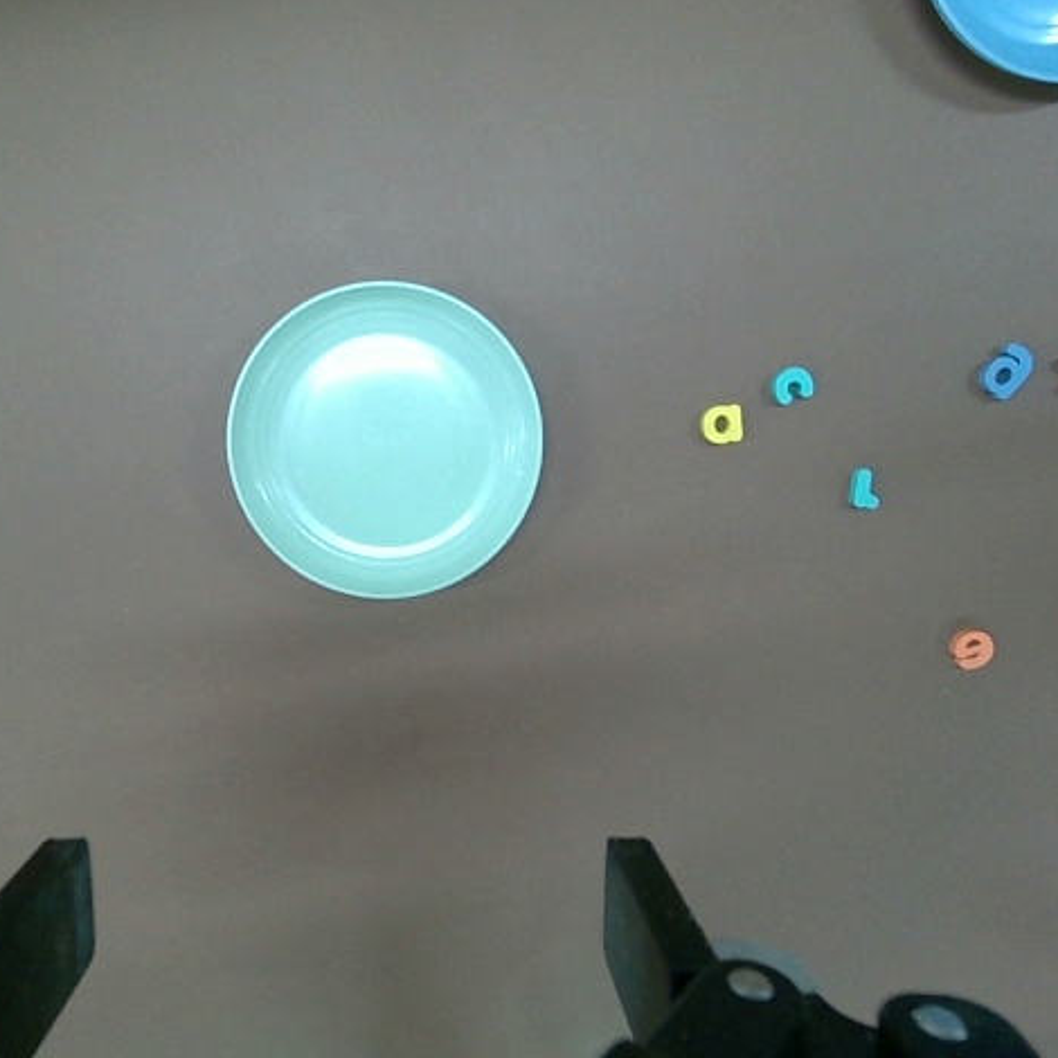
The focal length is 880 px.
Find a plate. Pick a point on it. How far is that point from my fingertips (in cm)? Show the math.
Where the fingertips would meet: at (350, 857), depth ≈ 16.4 cm
Plate: at (386, 426), depth ≈ 56.3 cm
Ahead = object depth - fingertip depth = 56.3 - 16.4 = 39.9 cm
Right of the fingertips ≈ -0.2 cm
Down from the fingertips ≈ -12.7 cm
Distance = √(ahead² + right² + down²) = √(39.9² + (-0.2)² + (-12.7)²) = 41.9 cm
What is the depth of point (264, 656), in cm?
59.2
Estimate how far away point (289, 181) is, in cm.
54.8
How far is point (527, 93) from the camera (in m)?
0.54
